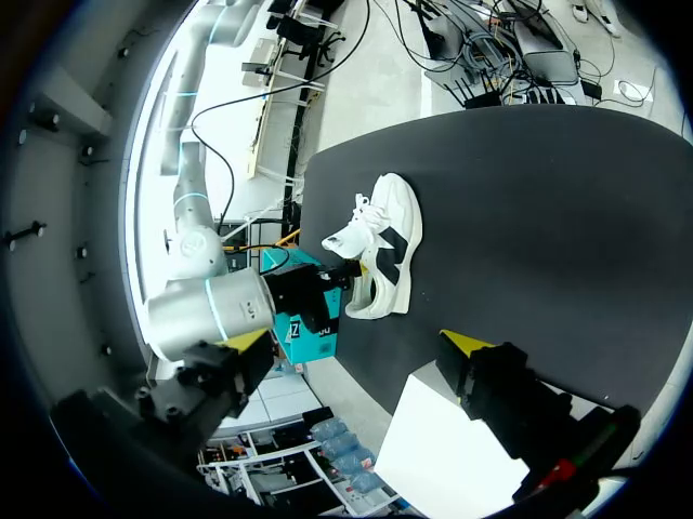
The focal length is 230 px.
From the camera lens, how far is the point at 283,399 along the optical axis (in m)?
2.668

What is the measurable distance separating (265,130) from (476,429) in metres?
3.758

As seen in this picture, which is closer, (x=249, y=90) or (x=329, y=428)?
(x=329, y=428)

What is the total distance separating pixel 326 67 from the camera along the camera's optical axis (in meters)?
2.475

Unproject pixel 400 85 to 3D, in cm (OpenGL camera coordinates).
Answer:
(38.5, 134.2, -142.7)

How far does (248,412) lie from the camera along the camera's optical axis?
2.278 metres

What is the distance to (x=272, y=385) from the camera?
289.9 cm

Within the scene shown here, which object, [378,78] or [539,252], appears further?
[378,78]

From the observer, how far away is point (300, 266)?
1.118ft

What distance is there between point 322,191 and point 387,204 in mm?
426

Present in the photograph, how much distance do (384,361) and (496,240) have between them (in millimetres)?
383

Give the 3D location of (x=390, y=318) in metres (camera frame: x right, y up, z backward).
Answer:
(0.087, -0.146, -0.497)

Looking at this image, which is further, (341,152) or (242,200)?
(242,200)

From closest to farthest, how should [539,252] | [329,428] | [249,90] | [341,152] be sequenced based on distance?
[539,252], [341,152], [329,428], [249,90]

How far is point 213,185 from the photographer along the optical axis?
2679 mm

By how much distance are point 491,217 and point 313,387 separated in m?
3.441

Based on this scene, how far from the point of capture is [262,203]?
124.55 inches

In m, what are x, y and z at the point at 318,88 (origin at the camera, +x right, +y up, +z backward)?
(-0.461, 2.328, -2.554)

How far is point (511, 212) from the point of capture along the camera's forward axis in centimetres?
26.9

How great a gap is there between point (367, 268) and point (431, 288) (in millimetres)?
125

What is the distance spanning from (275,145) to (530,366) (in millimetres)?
3691

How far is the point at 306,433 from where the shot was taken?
7.333 feet

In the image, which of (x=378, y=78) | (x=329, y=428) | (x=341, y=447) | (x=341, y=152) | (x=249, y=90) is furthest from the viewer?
(x=249, y=90)
